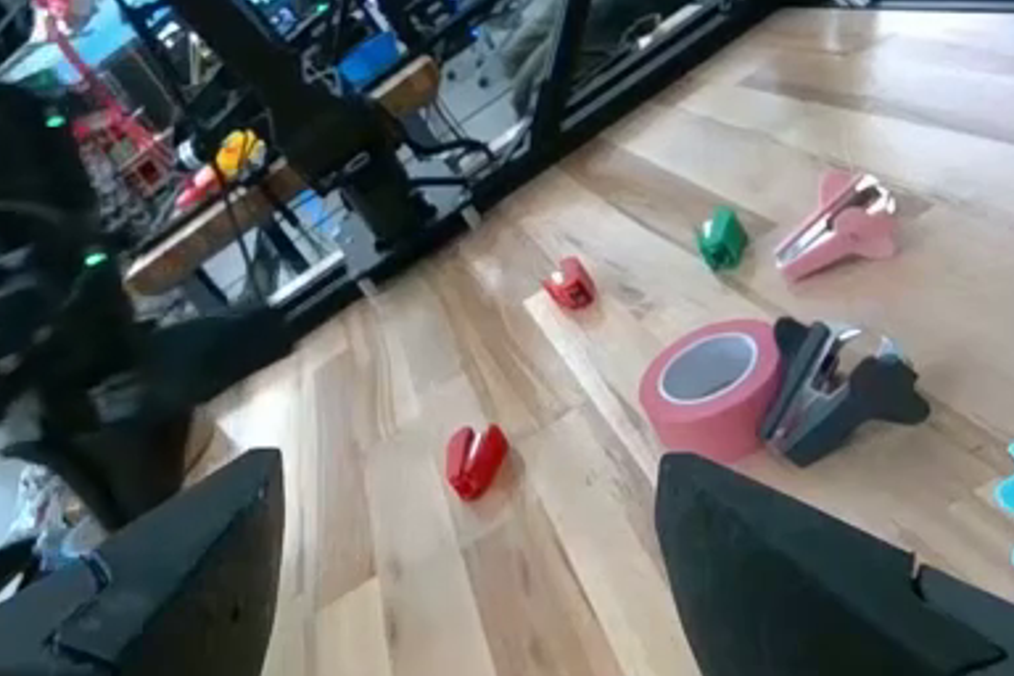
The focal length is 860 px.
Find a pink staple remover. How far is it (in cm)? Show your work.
Position in the image: (846, 231)
Opposite edges: (794, 231), (894, 205)
Apparent size = √((894 − 794)² + (231 − 205)²) = 103 px
Actual size ≈ 4.4 cm
Depth = focal length × actual size ÷ apparent size = 860 × 4.4 ÷ 103 = 36.7 cm
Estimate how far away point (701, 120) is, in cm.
63.0
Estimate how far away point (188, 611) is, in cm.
6.9
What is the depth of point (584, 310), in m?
0.505
